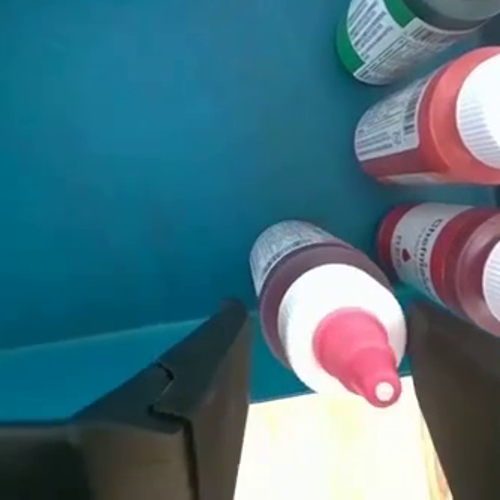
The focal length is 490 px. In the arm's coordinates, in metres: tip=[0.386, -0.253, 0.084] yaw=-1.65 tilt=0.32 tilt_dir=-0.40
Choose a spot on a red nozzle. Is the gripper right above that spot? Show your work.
Red nozzle: pixel (352, 348)
Going straight down, the gripper lands at: (330, 317)
Error right in the image ≈ 0.000 m
Error up in the image ≈ -0.001 m
Image right, in the arm's axes = (cos(yaw), sin(yaw)) = (cos(-1.65), sin(-1.65)) = (-0.079, -0.997)
Image up, in the arm's axes = (-sin(yaw), cos(yaw)) = (0.997, -0.079)
Move = error right * image right + error up * image up = 0.000 * (-0.079, -0.997) + (-0.001) * (0.997, -0.079) = (-0.001, 0.000) m
Goal = tip + move = (0.386, -0.253) + (-0.001, 0.000) = (0.385, -0.253) m
Length of the move = sqrt((-0.001)^2 + 0.000^2) = 0.001 m
Lined up (within 0.02 m)? 0.001 < 0.02, so yes
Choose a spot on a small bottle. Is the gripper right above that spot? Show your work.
Small bottle: pixel (330, 310)
Going straight down, the gripper lands at: (330, 317)
Error right in the image ≈ -0.002 m
Error up in the image ≈ 0.004 m
Image right, in the arm's axes = (cos(yaw), sin(yaw)) = (cos(-1.65), sin(-1.65)) = (-0.079, -0.997)
Image up, in the arm's axes = (-sin(yaw), cos(yaw)) = (0.997, -0.079)
Move = error right * image right + error up * image up = -0.002 * (-0.079, -0.997) + 0.004 * (0.997, -0.079) = (0.004, 0.002) m
Goal = tip + move = (0.386, -0.253) + (0.004, 0.002) = (0.390, -0.251) m
Length of the move = sqrt(0.004^2 + 0.002^2) = 0.004 m
Lined up (within 0.02 m)? 0.004 < 0.02, so yes
